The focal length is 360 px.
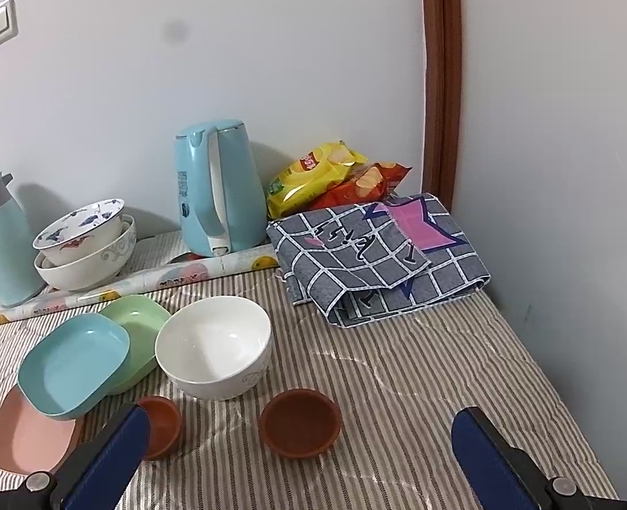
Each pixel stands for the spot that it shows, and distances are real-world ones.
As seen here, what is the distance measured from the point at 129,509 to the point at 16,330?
0.415 m

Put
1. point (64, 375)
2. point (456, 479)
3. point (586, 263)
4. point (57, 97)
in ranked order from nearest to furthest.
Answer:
point (456, 479) < point (64, 375) < point (586, 263) < point (57, 97)

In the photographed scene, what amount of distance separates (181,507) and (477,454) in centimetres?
27.9

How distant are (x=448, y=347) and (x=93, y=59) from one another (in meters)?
0.717

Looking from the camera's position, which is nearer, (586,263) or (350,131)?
(586,263)

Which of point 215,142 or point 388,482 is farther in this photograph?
point 215,142

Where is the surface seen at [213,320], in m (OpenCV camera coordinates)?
(-0.114, 0.073, 0.388)

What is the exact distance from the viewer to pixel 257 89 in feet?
1.900

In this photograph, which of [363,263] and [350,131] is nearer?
[363,263]

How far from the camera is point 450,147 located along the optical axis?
2.178ft

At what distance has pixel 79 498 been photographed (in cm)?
5.3

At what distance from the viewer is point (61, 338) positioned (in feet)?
1.176

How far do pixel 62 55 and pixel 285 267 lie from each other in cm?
56.4

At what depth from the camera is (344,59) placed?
1.918ft

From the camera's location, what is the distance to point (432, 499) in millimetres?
238

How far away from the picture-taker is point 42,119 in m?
0.482

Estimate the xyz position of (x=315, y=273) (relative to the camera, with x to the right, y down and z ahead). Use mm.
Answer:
(2, 21, 419)

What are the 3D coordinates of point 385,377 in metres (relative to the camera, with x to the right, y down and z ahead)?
(0.078, 0.129, 0.357)

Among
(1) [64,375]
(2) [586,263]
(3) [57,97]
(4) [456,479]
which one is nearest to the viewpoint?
(4) [456,479]

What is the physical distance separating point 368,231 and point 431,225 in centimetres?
9.7

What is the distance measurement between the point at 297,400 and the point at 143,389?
186 mm

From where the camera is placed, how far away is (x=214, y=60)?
0.534 metres

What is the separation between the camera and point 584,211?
1.202 ft
